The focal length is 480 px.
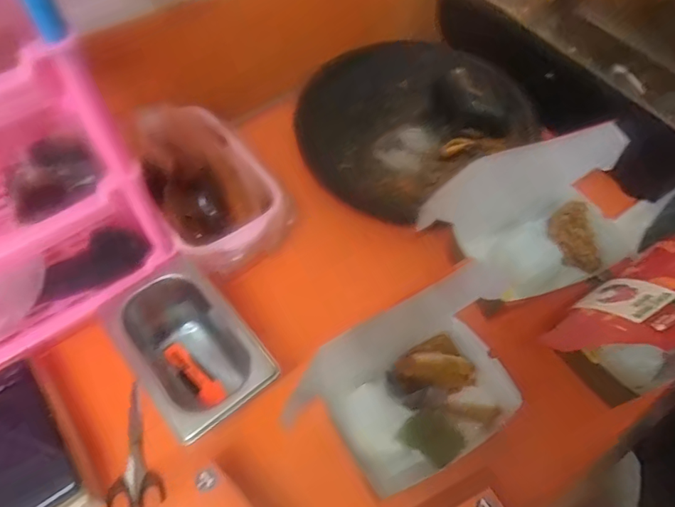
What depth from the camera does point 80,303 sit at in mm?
585

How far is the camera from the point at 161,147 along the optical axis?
61.6cm

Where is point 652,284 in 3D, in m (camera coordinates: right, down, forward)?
(0.334, 0.033, 0.513)

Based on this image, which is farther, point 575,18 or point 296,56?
point 296,56

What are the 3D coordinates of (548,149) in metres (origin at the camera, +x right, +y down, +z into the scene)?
(0.253, -0.123, 0.587)

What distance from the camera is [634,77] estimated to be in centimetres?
65.4

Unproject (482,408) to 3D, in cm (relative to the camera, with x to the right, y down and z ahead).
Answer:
(15.9, 17.1, 52.3)

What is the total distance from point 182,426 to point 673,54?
0.717 m

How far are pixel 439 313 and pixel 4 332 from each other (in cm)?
52.1

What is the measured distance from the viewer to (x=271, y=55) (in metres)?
1.124

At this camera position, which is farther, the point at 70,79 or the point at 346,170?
the point at 346,170

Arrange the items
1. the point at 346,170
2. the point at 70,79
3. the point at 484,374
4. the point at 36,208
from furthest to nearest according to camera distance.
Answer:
the point at 346,170 > the point at 484,374 > the point at 36,208 > the point at 70,79

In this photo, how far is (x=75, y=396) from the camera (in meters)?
0.540

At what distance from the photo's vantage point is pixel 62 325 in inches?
22.17

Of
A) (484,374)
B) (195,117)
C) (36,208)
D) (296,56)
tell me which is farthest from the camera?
(296,56)

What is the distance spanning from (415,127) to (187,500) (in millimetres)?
578

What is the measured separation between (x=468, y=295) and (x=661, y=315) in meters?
0.188

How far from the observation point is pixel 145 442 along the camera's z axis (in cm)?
51.8

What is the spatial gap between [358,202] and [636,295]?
34.9 centimetres

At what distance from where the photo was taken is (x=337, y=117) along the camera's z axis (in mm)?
741

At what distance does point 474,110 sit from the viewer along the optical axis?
0.699 metres

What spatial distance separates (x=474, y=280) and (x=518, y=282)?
0.129m

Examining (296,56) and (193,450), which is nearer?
(193,450)
